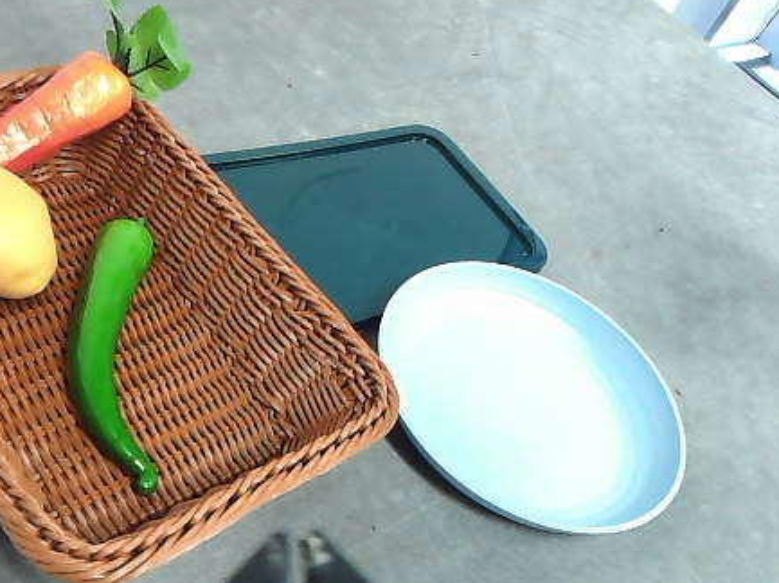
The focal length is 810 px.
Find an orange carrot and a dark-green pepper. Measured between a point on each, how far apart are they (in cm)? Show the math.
Orange carrot: pixel (53, 114), depth ≈ 44.4 cm
Dark-green pepper: pixel (99, 344), depth ≈ 40.2 cm
Offset across the image ≈ 13.2 cm
Depth offset = 44.4 - 40.2 = 4.2 cm
Straight-line distance = √(offset across the image² + depth offset²) = √(13.2² + 4.2²) = 13.9 cm
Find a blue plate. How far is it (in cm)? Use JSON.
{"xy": [528, 393], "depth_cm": 51.8}
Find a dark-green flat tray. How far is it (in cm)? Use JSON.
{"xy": [366, 204], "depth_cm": 58.3}
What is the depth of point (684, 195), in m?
0.731
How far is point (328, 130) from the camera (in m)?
0.629
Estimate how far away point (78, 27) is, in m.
0.615
